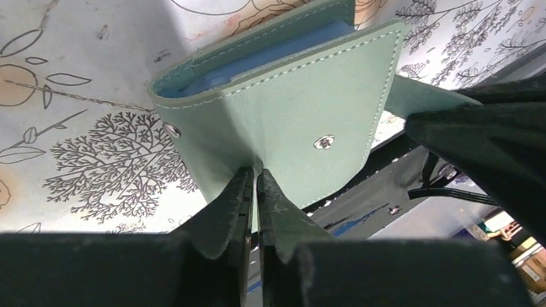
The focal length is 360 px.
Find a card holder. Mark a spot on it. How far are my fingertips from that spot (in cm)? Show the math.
Where the fingertips would meet: pixel (252, 174), depth ≈ 14.9 cm
Card holder: pixel (279, 114), depth ≈ 12.4 cm
Ahead = object depth − fingertip depth = 12.4 − 14.9 = -2.5 cm
Right of the fingertips ≈ 0.9 cm
Down from the fingertips ≈ -2.4 cm
Total distance = √(ahead² + right² + down²) = √((-2.5)² + 0.9² + (-2.4)²) = 3.6 cm
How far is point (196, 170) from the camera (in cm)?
13.4
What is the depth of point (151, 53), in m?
0.104
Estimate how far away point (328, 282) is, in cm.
3.1
